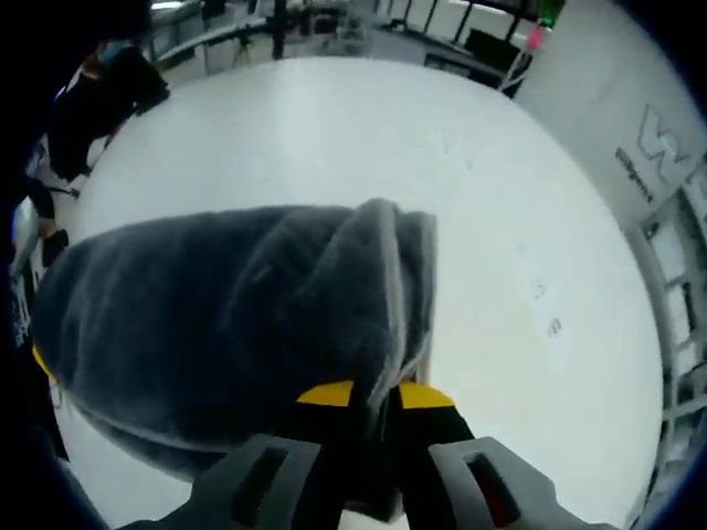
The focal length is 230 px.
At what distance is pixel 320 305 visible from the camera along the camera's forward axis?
0.122 meters

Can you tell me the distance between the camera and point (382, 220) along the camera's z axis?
0.145 metres

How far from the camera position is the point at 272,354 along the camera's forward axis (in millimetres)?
110

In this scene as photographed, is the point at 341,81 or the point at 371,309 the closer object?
the point at 371,309

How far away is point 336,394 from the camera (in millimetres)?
85

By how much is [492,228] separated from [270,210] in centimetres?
19.8

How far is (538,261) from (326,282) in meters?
0.217

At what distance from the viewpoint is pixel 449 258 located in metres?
0.175

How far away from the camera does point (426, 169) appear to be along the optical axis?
21.9 centimetres

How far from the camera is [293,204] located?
0.169m

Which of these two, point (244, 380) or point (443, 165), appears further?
point (443, 165)

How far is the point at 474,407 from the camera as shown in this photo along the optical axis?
130 millimetres

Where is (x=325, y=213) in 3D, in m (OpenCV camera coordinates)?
(-0.029, -0.042, 0.153)

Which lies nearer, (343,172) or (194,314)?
(194,314)

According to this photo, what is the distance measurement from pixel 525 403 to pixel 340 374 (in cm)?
15.1

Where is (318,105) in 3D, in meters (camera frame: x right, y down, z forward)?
(-0.066, -0.230, 0.249)

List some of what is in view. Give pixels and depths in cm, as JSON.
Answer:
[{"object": "fluffy grey folded towel", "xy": [232, 319], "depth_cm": 11.5}, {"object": "white table", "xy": [486, 222], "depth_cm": 20.4}]

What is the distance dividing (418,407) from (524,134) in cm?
60.2
